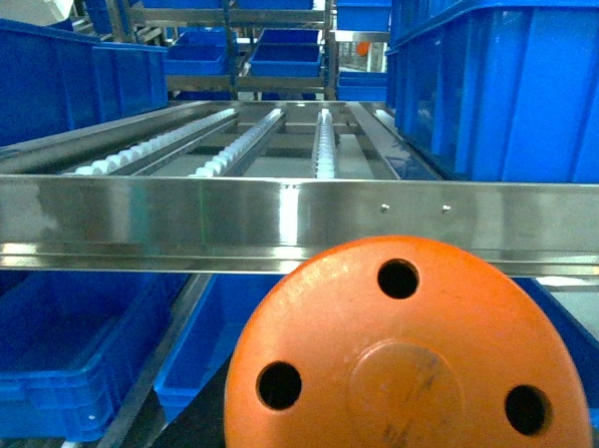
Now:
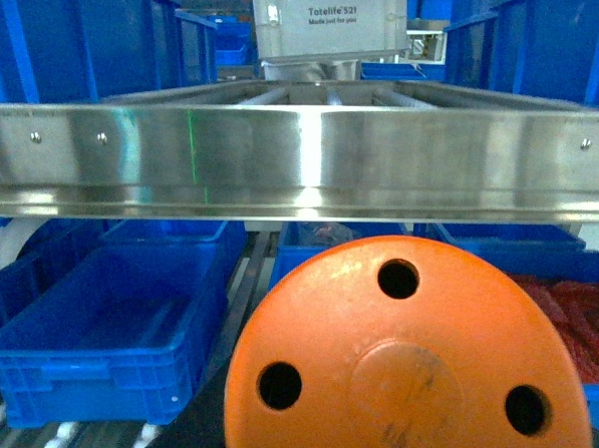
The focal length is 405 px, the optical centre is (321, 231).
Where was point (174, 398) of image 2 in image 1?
[91, 416]
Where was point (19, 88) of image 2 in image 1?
out of view
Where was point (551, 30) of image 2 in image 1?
[425, 79]
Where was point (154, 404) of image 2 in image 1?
[71, 423]
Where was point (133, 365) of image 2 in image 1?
[48, 386]
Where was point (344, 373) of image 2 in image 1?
moved
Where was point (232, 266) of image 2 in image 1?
[182, 280]
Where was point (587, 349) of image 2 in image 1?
hidden
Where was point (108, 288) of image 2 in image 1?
[56, 303]
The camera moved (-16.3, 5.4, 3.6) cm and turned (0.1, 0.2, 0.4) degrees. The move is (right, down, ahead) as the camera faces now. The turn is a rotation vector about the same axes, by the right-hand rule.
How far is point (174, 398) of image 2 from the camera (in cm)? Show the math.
In image 1: (91, 416)
Lens distortion: small
With the camera's turn undone = (91, 416) rotated by (-0.1, -0.2, -0.4) degrees = (90, 419)
Disparity in x = 90 - 174 = -84 px
Pixels from centre = 90 - 321 = -231 px
Depth = (focal length × move right - pixels from centre × move ahead) / disparity = (405 × (-16.3) - (-231) × 3.6) / (-84) = (-6601.5 - (-831.6)) / (-84) = -5769.9 / (-84) = 68.7 cm
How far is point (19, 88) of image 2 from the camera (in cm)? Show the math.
In image 1: out of view, so can't triangulate
Estimated depth ≈ 36.9 cm
